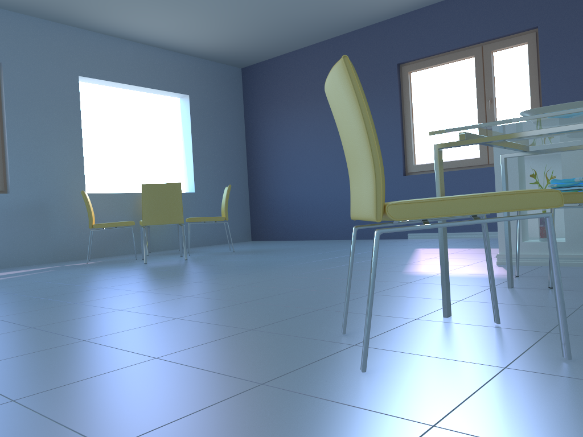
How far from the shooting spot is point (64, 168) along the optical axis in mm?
5280

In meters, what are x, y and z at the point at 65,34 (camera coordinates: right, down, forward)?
(-2.39, -1.94, 5.34)

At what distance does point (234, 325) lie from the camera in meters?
1.68

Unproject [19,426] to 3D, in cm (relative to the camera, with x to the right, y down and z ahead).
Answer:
(-50, 38, 92)

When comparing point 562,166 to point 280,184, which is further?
point 280,184

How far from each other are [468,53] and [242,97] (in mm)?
3281

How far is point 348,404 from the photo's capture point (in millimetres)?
936

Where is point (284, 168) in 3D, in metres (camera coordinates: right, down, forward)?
(-0.10, -0.68, 6.84)

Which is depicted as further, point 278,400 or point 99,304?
point 99,304

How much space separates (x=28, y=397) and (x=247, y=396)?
1.58 ft

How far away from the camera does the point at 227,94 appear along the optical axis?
7.06 meters

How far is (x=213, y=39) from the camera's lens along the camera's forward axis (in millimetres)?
6043

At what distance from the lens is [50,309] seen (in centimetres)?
222

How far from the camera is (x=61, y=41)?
531 centimetres

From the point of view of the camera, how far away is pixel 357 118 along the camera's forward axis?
3.71 feet

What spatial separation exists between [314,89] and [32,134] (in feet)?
10.8

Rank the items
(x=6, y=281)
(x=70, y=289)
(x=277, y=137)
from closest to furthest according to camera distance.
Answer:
1. (x=70, y=289)
2. (x=6, y=281)
3. (x=277, y=137)

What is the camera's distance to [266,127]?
7.02 m

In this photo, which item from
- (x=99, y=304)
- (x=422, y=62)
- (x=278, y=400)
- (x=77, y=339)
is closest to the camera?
(x=278, y=400)

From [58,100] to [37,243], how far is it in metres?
1.50

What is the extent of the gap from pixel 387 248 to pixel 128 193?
308 cm

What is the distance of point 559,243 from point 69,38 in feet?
16.7

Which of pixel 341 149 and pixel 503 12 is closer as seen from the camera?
pixel 503 12
